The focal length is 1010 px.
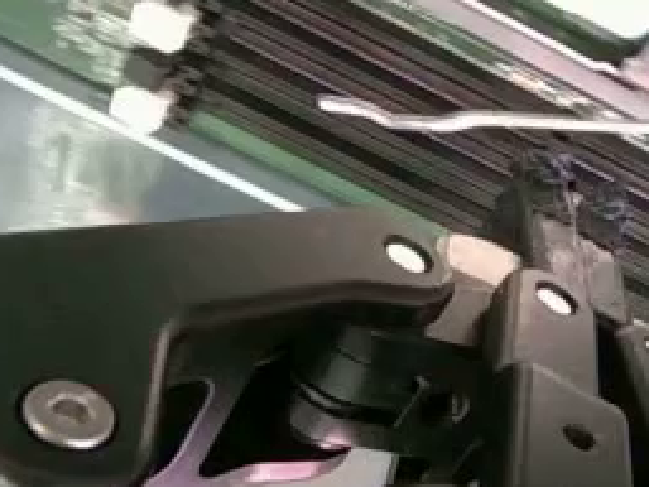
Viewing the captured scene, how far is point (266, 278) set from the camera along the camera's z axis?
0.098m

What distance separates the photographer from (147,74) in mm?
199

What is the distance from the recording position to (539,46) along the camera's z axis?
185 mm

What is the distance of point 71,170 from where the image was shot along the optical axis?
0.211 metres

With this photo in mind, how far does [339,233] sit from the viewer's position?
11.0 centimetres

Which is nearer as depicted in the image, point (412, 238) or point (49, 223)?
point (412, 238)

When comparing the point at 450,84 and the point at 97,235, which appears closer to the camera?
the point at 97,235

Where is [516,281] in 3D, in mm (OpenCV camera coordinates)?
(23, 4, 118)

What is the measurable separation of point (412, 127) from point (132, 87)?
5.5 cm

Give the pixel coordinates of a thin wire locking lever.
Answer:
(422,117)

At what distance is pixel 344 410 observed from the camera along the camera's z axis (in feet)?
0.356

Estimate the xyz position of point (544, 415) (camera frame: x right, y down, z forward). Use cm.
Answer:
(2.0, 1.6, 9.0)

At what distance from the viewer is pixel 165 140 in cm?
22.4

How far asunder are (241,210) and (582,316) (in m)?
0.114

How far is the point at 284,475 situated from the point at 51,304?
3.7 centimetres

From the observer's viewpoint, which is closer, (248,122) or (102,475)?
(102,475)

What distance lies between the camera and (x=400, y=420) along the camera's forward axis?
110 millimetres

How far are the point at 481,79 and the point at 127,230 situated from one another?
0.378ft
